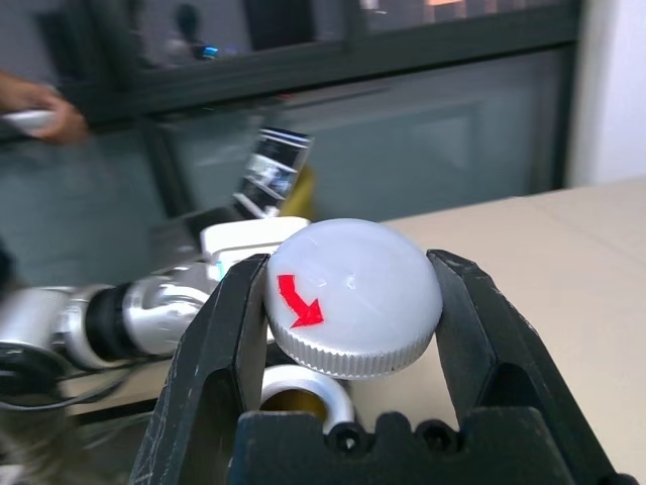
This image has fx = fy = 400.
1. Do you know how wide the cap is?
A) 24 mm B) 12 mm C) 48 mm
C) 48 mm
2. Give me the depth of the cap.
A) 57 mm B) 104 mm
B) 104 mm
